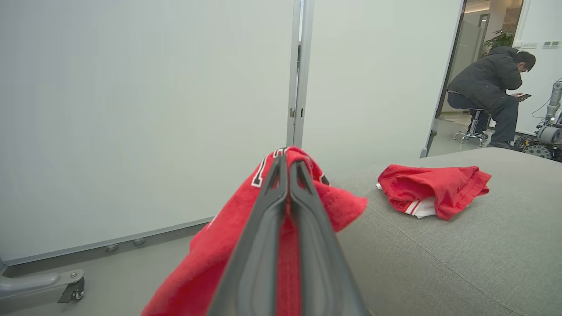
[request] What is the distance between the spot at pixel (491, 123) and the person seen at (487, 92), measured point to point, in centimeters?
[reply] 60.1 cm
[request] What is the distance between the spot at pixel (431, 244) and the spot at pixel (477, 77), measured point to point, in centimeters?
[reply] 266.8 cm
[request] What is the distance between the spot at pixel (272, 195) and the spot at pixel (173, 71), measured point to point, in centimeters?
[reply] 70.4 cm
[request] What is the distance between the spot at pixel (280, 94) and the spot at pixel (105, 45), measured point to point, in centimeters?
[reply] 55.3 cm
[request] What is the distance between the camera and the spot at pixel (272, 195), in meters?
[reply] 0.079 m
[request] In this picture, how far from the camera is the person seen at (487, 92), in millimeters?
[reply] 2085 mm
